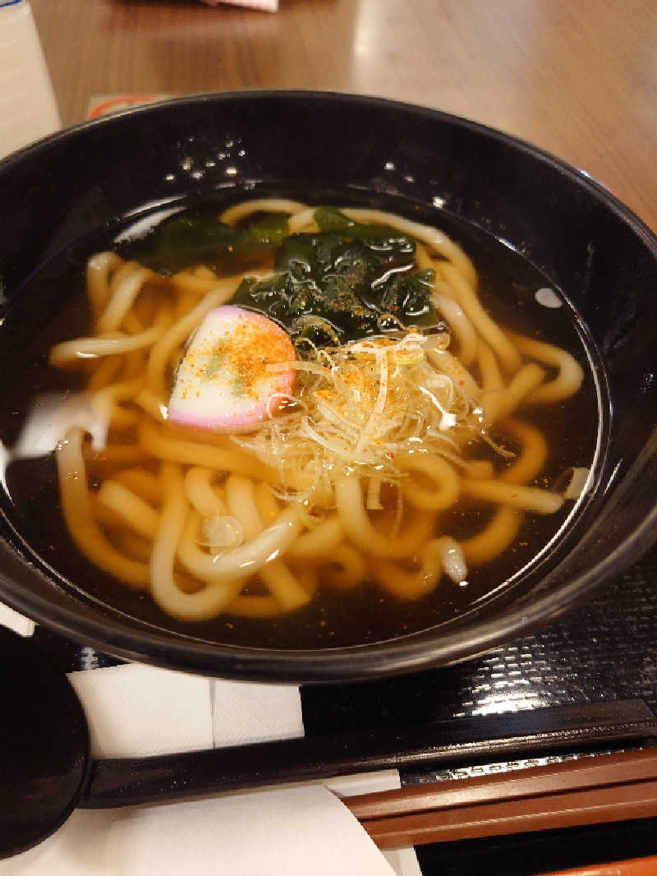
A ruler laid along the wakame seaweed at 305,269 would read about 4 inches.
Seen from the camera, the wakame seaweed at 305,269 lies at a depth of 11 inches.
